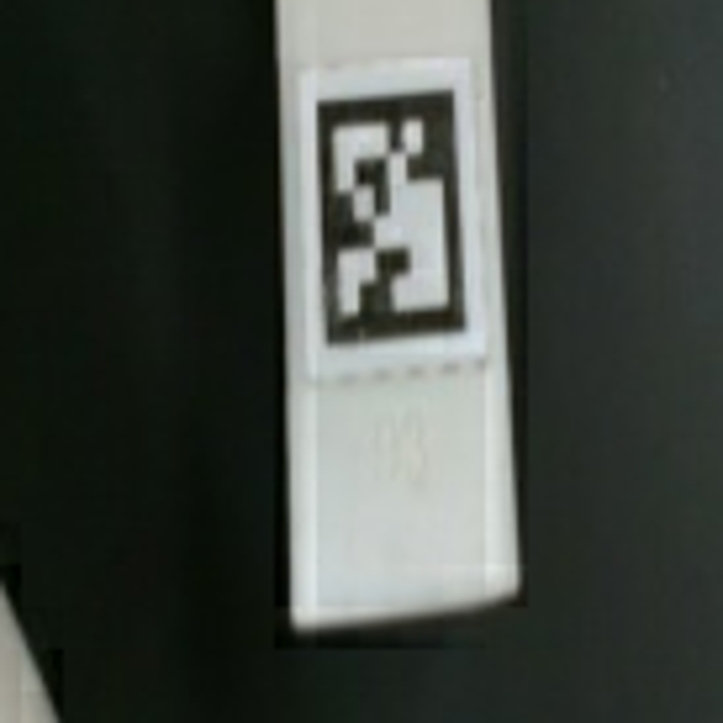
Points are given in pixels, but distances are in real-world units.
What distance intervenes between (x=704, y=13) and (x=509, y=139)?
4.0 cm

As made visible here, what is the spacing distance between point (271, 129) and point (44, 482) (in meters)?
0.05

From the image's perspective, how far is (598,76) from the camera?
153mm

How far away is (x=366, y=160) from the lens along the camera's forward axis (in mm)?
117

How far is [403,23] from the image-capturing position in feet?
0.39

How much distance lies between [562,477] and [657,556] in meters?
0.02

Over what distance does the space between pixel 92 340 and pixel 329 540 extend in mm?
54

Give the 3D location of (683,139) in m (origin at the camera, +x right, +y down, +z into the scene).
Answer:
(0.059, -0.023, 0.152)

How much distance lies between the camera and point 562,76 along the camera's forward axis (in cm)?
15.3

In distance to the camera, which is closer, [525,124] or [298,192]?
[298,192]

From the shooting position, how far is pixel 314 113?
0.384 feet

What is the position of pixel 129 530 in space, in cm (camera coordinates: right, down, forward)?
(-3.9, 1.6, 13.9)

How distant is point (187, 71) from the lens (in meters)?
0.15

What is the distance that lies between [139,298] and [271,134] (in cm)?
2.8

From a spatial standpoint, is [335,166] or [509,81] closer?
[335,166]

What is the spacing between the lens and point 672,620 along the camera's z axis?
142 mm

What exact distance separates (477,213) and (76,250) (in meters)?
0.07

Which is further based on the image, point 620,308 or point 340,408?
point 620,308

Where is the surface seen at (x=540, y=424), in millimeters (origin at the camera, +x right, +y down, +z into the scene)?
(31, 6, 145)

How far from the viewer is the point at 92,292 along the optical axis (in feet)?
0.47

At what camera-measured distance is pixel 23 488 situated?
13.9 centimetres
